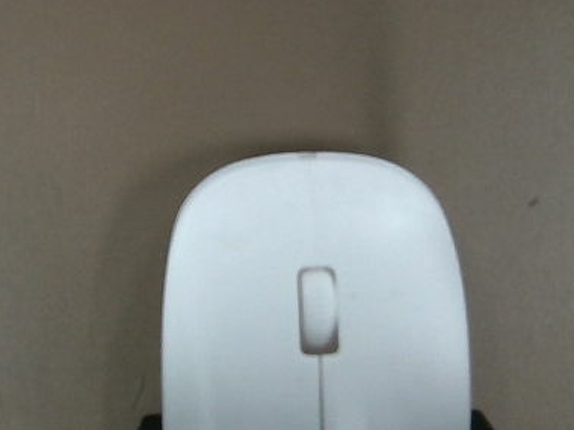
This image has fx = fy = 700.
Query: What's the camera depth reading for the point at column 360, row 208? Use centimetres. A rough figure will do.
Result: 14 centimetres.
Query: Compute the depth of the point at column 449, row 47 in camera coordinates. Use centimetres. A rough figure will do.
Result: 14 centimetres.
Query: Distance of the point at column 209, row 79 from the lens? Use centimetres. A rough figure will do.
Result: 14 centimetres.
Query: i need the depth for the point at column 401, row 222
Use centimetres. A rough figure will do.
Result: 14 centimetres.
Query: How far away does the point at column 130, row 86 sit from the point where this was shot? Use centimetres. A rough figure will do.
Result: 14 centimetres.
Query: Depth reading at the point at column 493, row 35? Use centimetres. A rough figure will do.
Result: 14 centimetres.
